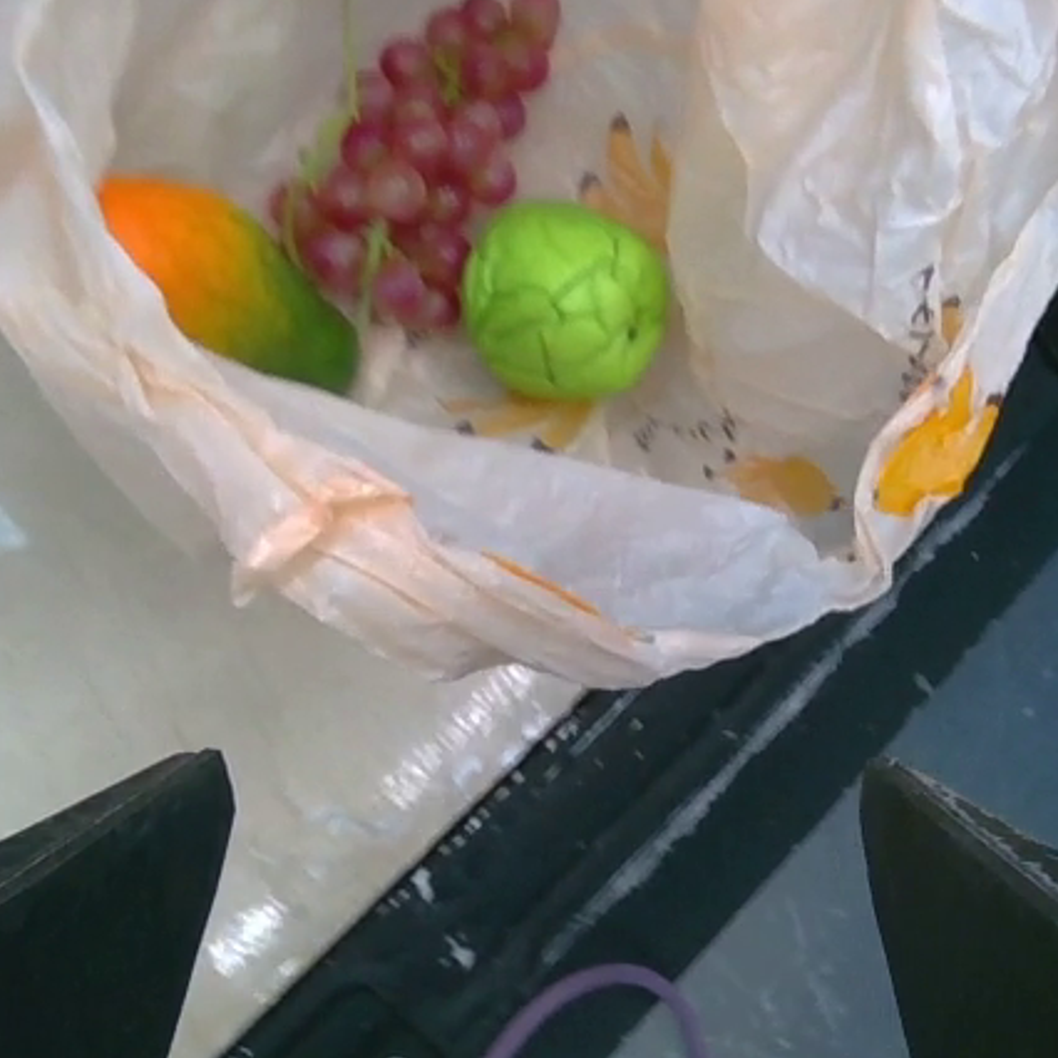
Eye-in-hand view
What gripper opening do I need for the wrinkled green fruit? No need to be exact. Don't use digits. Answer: seven centimetres
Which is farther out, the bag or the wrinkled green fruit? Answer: the wrinkled green fruit
